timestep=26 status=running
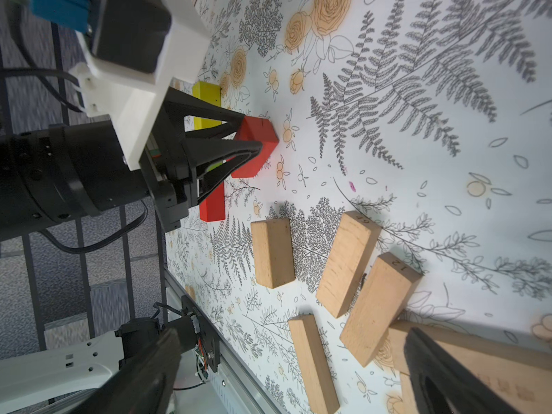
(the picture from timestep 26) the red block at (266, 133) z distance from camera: 233 mm
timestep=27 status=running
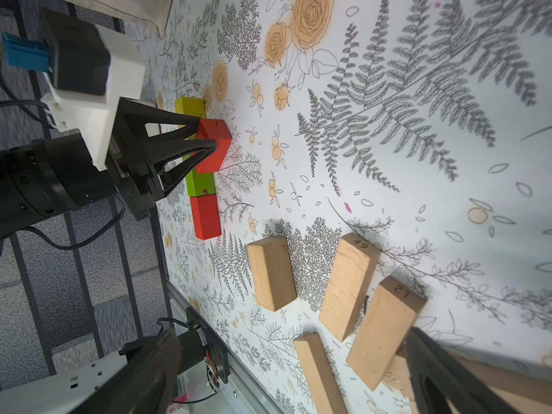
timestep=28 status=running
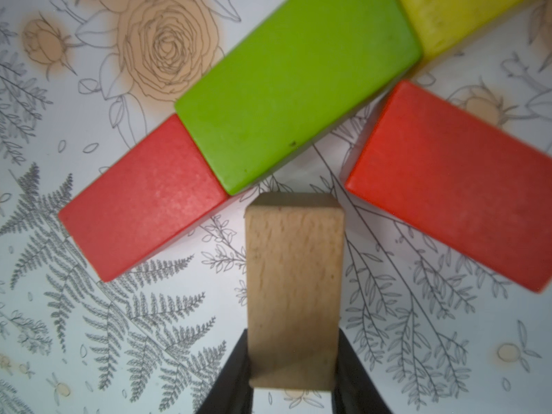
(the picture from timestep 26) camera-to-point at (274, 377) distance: 281 mm
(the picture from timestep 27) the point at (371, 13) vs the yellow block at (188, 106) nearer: the point at (371, 13)
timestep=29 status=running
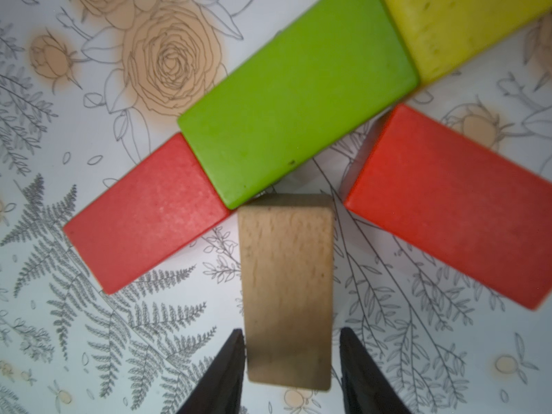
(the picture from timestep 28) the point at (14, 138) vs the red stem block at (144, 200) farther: the point at (14, 138)
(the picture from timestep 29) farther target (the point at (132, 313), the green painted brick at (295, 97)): the point at (132, 313)
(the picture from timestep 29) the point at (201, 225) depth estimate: 76 mm
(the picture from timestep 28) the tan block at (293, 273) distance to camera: 66 mm
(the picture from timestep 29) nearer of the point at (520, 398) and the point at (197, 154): the point at (197, 154)
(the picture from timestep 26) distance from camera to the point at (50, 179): 152 mm
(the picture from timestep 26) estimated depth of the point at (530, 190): 97 mm
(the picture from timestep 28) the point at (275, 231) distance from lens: 65 mm
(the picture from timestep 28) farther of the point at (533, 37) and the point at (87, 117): the point at (87, 117)
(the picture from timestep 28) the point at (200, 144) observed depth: 63 mm
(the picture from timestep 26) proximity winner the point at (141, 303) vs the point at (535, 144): the point at (535, 144)
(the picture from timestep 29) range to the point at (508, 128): 78 mm
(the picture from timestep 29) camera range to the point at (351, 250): 97 mm
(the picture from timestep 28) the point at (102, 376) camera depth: 132 mm
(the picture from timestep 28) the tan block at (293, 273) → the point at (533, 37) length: 98 mm
